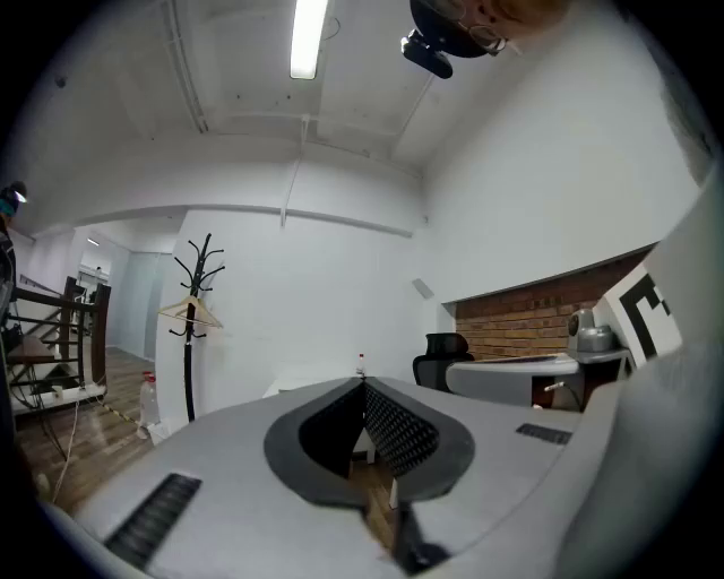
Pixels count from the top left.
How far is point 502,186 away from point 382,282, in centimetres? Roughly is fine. ~128 centimetres
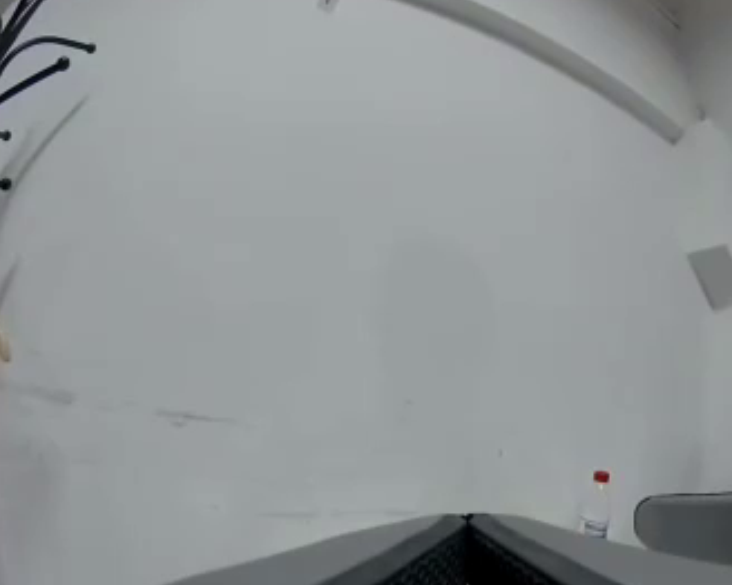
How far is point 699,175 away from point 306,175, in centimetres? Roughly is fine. ~130 centimetres
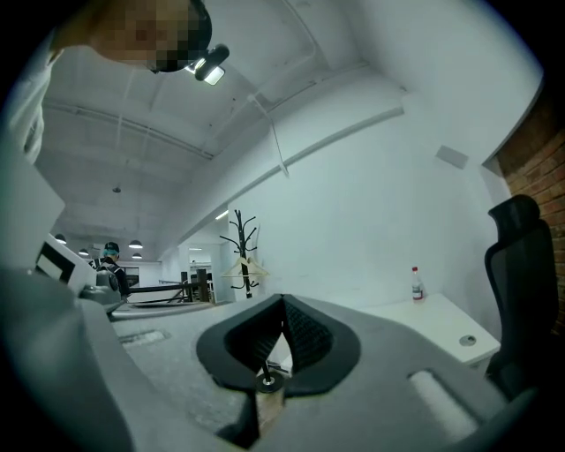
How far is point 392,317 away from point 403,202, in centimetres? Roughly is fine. ~75 centimetres
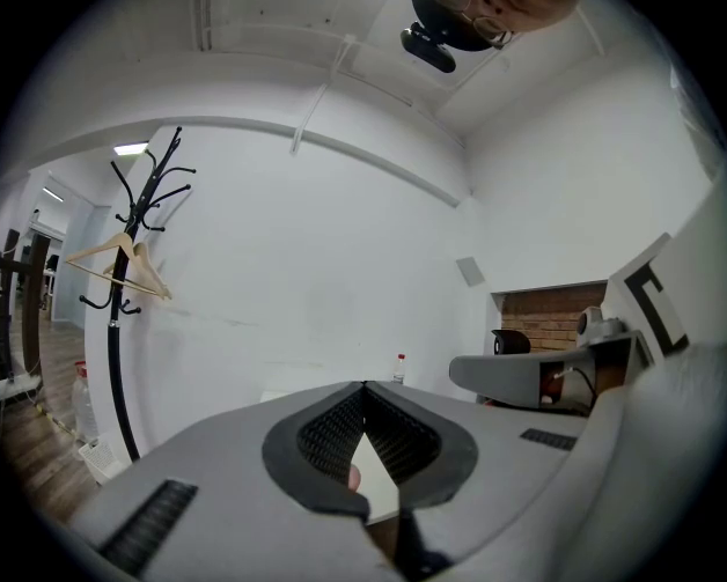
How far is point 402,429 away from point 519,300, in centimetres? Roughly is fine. ~151 centimetres
